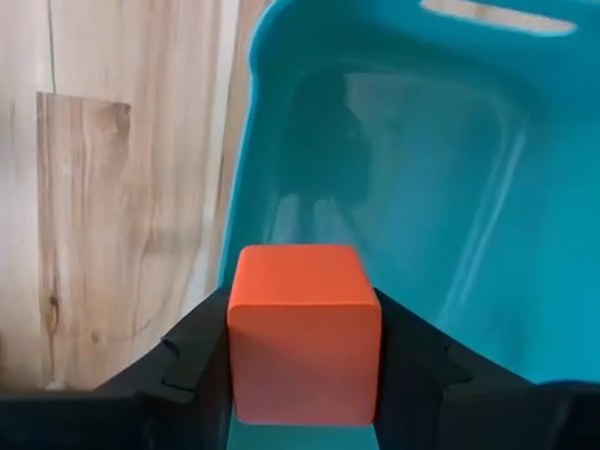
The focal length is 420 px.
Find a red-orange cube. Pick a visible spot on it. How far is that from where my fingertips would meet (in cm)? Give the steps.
Where the fingertips would meet: at (297, 310), depth ≈ 11.0 cm
Red-orange cube: at (303, 330), depth ≈ 8.1 cm
Ahead = object depth - fingertip depth = 8.1 - 11.0 = -2.9 cm
Right of the fingertips ≈ -0.1 cm
Down from the fingertips ≈ -0.1 cm
Distance = √(ahead² + right² + down²) = √((-2.9)² + (-0.1)² + (-0.1)²) = 2.9 cm
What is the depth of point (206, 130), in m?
0.207
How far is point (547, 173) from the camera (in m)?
0.189
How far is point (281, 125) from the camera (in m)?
0.199
